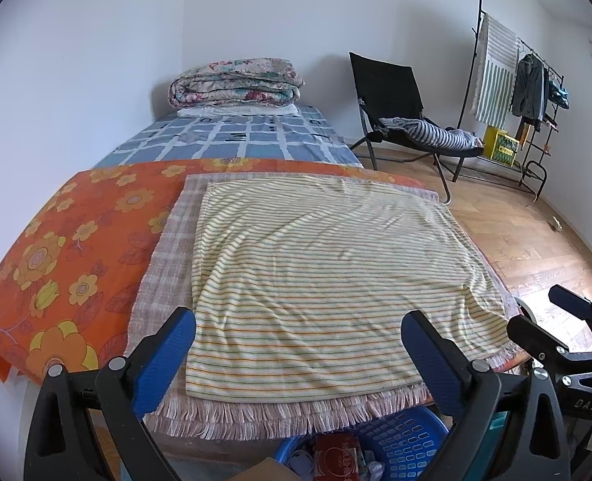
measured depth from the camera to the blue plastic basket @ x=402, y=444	30.0 cm
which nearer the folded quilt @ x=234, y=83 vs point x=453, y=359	point x=453, y=359
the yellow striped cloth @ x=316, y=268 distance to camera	37.5 cm
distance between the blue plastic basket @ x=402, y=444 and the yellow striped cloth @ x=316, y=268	35.4 cm
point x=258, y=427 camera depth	20.3 cm
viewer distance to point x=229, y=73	107.1 cm
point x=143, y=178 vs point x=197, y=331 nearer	point x=197, y=331
